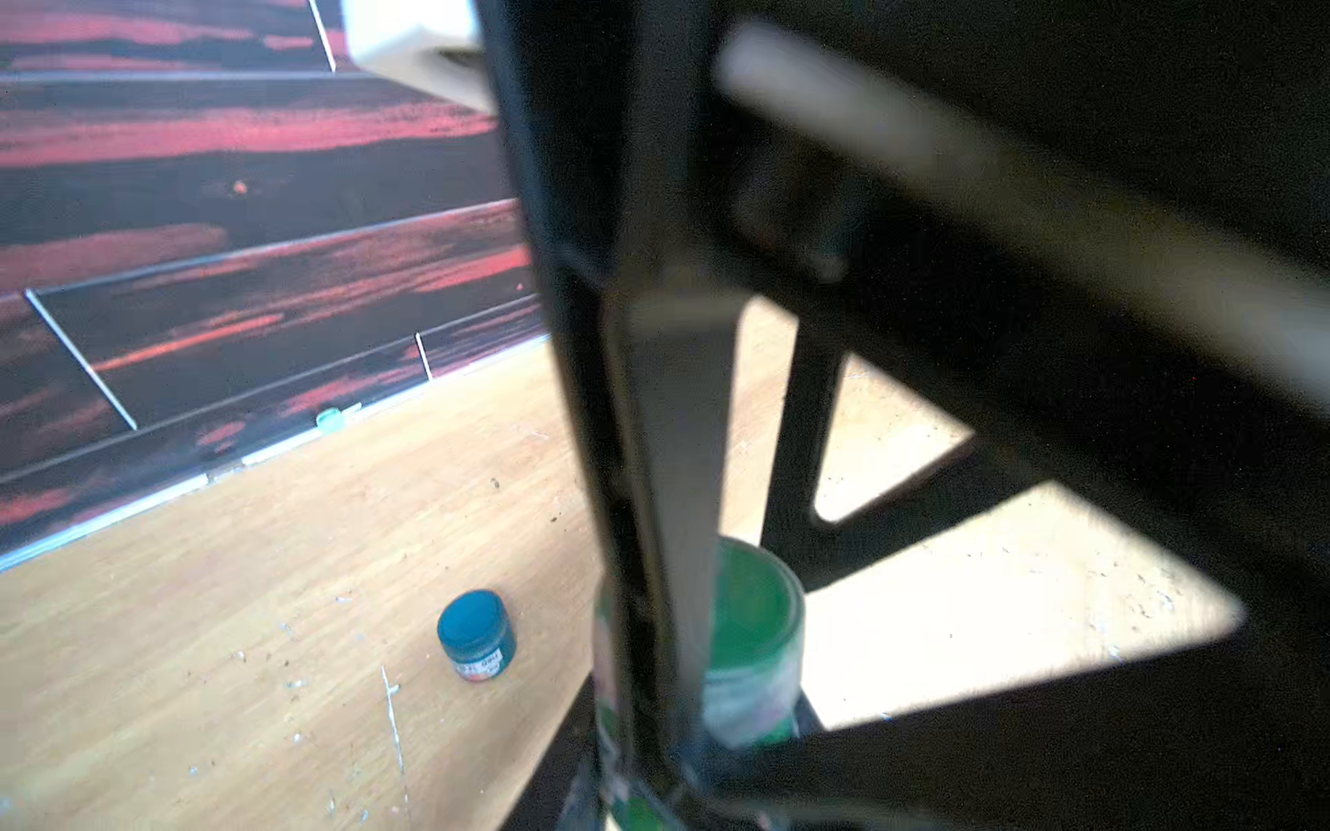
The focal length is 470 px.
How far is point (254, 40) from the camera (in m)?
0.329
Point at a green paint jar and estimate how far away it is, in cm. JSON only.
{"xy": [752, 691], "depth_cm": 6.8}
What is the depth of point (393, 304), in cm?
46.7
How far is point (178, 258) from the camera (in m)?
0.343
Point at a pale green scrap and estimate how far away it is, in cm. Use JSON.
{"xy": [330, 420], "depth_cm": 45.6}
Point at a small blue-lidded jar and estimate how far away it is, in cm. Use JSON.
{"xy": [476, 632], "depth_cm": 23.7}
